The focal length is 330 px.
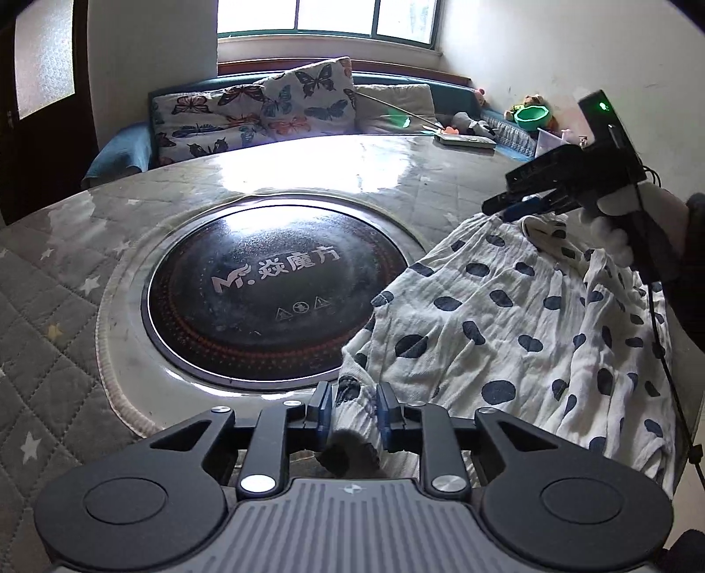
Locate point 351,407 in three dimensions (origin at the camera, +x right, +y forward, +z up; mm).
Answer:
(-1, 162, -48)

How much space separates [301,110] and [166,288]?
1.699 meters

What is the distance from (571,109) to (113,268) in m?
2.517

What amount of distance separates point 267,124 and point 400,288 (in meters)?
1.659

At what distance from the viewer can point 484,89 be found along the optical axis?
2126 millimetres

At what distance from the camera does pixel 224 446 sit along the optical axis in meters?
0.080

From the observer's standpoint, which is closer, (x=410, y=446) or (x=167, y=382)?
(x=410, y=446)

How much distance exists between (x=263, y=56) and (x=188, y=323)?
8.319ft

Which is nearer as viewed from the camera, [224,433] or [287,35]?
[224,433]

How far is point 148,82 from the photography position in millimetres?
1214

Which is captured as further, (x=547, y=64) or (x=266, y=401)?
(x=547, y=64)

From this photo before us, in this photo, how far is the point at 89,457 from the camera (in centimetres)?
13.7

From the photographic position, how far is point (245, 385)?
0.638 feet

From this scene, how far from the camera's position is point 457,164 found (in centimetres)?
52.9

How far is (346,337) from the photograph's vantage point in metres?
0.230

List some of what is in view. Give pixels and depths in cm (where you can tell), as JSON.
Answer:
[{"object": "counter", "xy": [66, 309]}, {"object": "garment", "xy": [520, 326], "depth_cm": 22.6}]

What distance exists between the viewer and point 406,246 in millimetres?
318

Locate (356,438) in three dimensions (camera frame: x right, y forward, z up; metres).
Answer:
(0.001, 0.149, -0.061)
